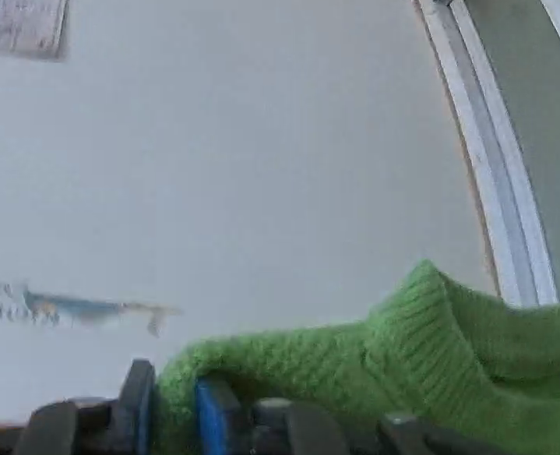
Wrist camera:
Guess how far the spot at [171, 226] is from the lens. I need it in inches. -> 30.2
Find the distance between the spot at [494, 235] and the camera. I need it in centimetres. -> 100.0
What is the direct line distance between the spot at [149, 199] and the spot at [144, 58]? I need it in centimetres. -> 26.4
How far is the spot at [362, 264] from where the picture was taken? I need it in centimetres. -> 86.7
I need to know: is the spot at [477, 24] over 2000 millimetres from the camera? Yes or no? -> No.
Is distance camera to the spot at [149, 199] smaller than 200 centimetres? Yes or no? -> Yes.
